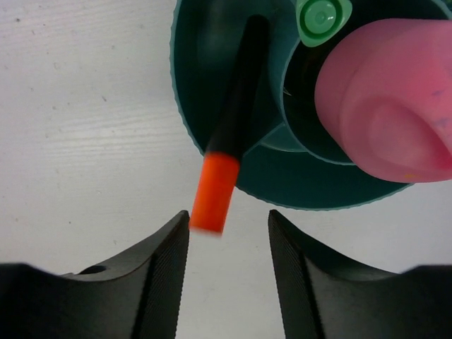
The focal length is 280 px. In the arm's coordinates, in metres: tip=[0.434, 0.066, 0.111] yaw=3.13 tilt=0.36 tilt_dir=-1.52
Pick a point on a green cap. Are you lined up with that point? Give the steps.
Green cap: at (320, 18)
Spot straight below the gripper: (233, 136)
Gap right in the image: about 0.024 m
Gap up in the image: about 0.089 m
Image right, in the arm's axes = (cos(yaw), sin(yaw)) = (cos(3.13), sin(3.13)) = (-1.000, 0.012)
Image up, in the arm's axes = (-sin(yaw), cos(yaw)) = (-0.012, -1.000)
Move = gap right * image right + gap up * image up = 0.024 * (-1.000, 0.012) + 0.089 * (-0.012, -1.000) = (-0.025, -0.089) m
Goal = tip + move = (0.434, 0.066) + (-0.025, -0.089) = (0.409, -0.023) m
Length of the move = sqrt((-0.025)^2 + (-0.089)^2) = 0.092 m
Lined up (within 0.02 m)? 0.092 >= 0.02, so no
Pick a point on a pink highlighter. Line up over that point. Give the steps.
Pink highlighter: at (383, 86)
Spot straight below the gripper: (233, 136)
Gap right in the image: about 0.038 m
Gap up in the image: about 0.075 m
Image right, in the arm's axes = (cos(yaw), sin(yaw)) = (cos(3.13), sin(3.13)) = (-1.000, 0.012)
Image up, in the arm's axes = (-sin(yaw), cos(yaw)) = (-0.012, -1.000)
Move = gap right * image right + gap up * image up = 0.038 * (-1.000, 0.012) + 0.075 * (-0.012, -1.000) = (-0.039, -0.075) m
Goal = tip + move = (0.434, 0.066) + (-0.039, -0.075) = (0.395, -0.009) m
Length of the move = sqrt((-0.039)^2 + (-0.075)^2) = 0.085 m
Lined up to begin with (within 0.02 m)? 0.085 >= 0.02, so no
